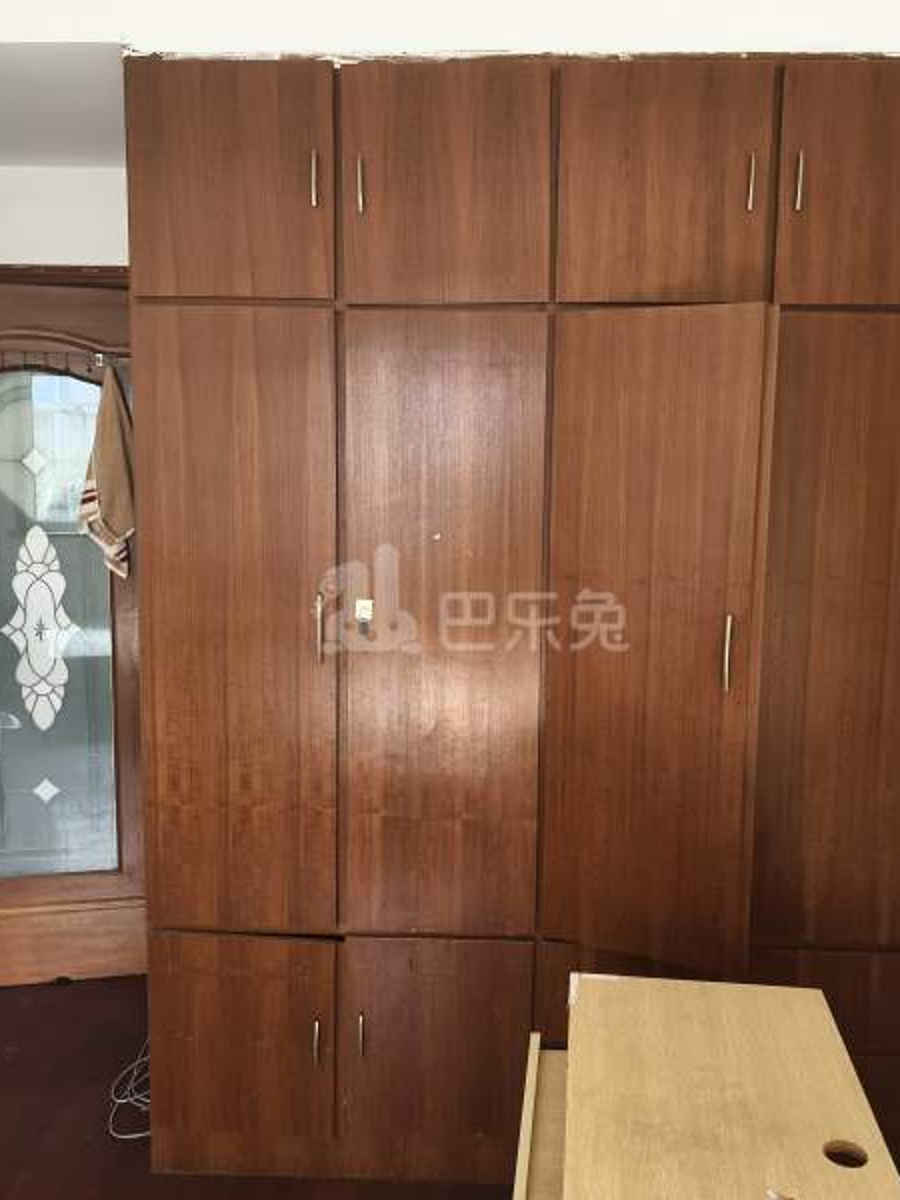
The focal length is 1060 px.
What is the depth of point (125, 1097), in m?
2.590
